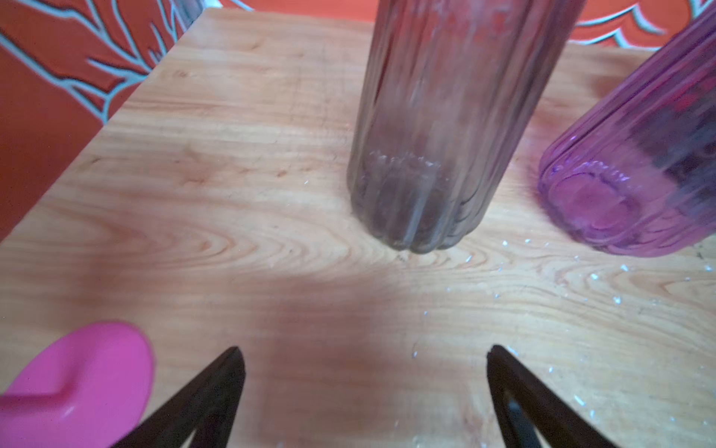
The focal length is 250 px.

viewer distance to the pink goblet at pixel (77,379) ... 136 millimeters.
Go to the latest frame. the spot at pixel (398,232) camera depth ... 164 millimeters.
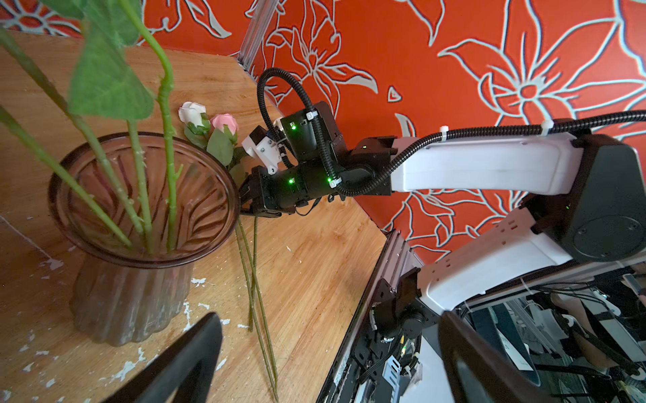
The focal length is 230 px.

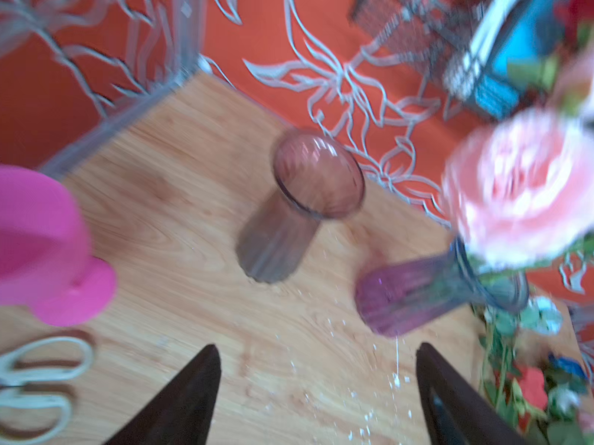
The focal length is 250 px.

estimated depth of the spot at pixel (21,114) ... 334 millimeters.
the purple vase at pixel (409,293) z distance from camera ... 330 millimeters.
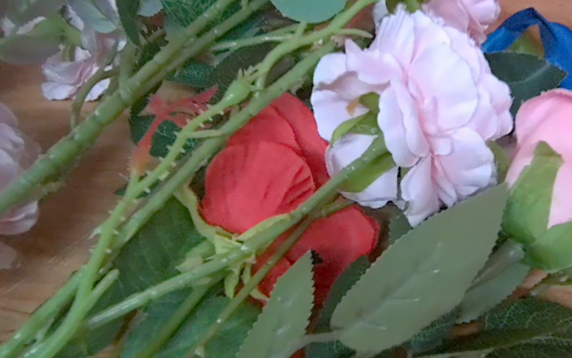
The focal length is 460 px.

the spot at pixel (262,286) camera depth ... 179 millimeters.
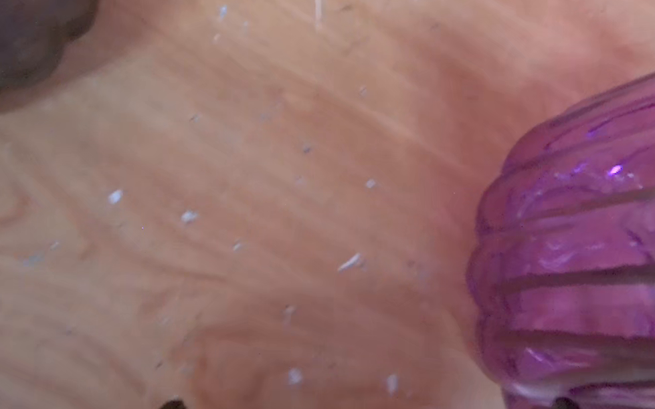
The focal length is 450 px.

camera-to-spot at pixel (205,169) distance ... 129 millimeters.
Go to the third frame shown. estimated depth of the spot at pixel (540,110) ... 119 millimeters.
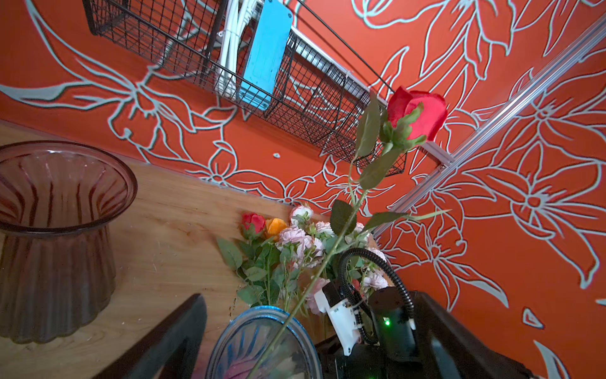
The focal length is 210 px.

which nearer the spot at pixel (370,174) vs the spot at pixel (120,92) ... The spot at pixel (370,174).
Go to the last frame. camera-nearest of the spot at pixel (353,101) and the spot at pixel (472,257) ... The spot at pixel (353,101).
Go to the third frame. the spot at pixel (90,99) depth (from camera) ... 409 millimeters.
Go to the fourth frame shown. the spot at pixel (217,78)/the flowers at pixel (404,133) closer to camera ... The flowers at pixel (404,133).
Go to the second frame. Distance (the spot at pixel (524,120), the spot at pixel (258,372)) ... 679 millimeters.
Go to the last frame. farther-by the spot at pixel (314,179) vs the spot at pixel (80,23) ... 348 millimeters.
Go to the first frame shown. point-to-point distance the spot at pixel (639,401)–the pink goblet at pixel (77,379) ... 315 millimeters.
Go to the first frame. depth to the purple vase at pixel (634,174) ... 152 millimeters.
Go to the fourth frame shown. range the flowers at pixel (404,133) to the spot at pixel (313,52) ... 62 millimeters.
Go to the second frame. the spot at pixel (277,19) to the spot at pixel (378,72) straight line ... 352 millimeters.
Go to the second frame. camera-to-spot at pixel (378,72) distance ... 602 millimeters.
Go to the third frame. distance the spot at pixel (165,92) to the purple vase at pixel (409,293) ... 537 millimeters.
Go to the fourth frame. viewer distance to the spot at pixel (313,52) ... 186 millimeters.
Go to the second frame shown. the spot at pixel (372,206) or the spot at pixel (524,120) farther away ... The spot at pixel (372,206).
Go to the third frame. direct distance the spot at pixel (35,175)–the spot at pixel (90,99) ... 286 millimeters.
